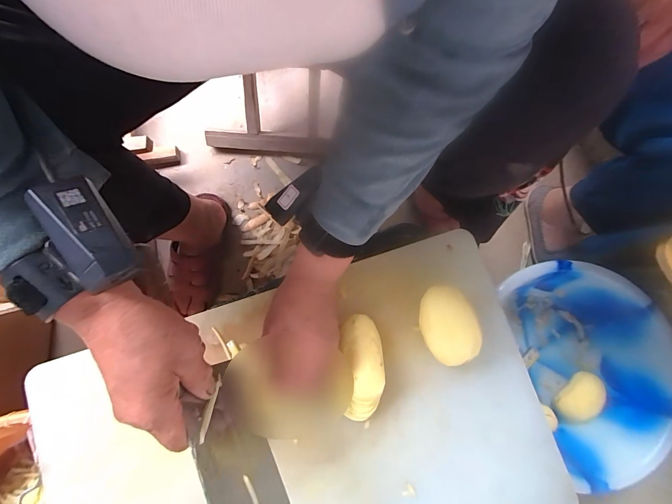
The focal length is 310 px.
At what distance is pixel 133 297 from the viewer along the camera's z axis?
0.217 metres

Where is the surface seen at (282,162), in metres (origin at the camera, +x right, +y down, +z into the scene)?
(-0.119, -0.199, 0.683)

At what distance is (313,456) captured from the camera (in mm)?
358

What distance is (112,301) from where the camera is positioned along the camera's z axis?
20.8 cm

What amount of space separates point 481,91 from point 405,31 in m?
0.064

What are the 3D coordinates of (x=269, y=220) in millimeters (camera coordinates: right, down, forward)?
(-144, -67, 666)

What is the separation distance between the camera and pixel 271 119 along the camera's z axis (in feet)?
2.329

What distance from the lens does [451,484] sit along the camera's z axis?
1.166 ft

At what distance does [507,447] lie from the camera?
14.26 inches

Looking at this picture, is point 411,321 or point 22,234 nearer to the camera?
point 22,234

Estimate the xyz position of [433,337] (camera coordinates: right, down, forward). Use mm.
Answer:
(106, 93, 337)

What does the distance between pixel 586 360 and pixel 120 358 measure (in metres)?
0.801

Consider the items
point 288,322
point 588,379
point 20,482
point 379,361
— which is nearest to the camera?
point 288,322

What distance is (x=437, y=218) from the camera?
63.8 cm

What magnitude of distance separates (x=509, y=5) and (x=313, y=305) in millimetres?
258

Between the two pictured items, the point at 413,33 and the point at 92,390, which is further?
the point at 92,390

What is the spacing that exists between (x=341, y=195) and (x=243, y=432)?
0.238 meters

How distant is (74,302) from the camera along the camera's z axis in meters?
0.199

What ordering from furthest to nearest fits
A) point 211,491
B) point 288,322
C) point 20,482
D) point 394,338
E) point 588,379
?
point 588,379 > point 20,482 > point 394,338 > point 288,322 > point 211,491

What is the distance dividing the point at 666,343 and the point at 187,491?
0.764 m

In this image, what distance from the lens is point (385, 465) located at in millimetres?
364

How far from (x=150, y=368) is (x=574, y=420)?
74.2 centimetres

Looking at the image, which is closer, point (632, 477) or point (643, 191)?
point (643, 191)
